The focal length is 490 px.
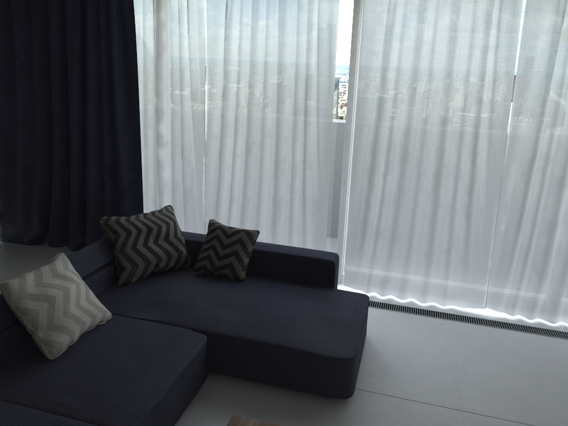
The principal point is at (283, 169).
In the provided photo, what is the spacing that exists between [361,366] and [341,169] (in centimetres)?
161

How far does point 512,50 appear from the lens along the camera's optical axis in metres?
3.44

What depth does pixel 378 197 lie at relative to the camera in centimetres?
393

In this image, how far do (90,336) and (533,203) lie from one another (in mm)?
3124

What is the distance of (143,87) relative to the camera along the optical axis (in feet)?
14.2

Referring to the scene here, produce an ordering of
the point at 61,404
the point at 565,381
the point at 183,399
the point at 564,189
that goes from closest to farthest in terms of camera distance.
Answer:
the point at 61,404
the point at 183,399
the point at 565,381
the point at 564,189

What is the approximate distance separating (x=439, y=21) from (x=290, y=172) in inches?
64.3

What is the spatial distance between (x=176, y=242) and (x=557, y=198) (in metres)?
2.78

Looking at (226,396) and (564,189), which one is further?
(564,189)

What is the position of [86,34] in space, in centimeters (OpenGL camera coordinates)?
(-172, 118, -426)

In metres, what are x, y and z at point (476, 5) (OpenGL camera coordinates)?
(1.36, 1.15, -3.45)

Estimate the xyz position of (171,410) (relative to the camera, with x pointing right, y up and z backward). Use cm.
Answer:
(-55, -118, -241)

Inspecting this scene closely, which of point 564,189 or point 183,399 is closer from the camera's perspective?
point 183,399

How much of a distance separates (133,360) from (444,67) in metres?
2.82

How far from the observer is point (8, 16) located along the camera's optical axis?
177 inches

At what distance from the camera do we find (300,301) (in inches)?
127

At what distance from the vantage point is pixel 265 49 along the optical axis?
13.0ft

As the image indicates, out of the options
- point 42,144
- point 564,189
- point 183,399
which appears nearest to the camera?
point 183,399

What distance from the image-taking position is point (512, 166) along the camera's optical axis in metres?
3.60

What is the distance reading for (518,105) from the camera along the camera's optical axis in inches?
138

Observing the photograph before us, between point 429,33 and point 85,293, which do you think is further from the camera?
point 429,33

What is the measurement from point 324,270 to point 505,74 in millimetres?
1901

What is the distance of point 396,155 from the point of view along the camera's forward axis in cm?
384
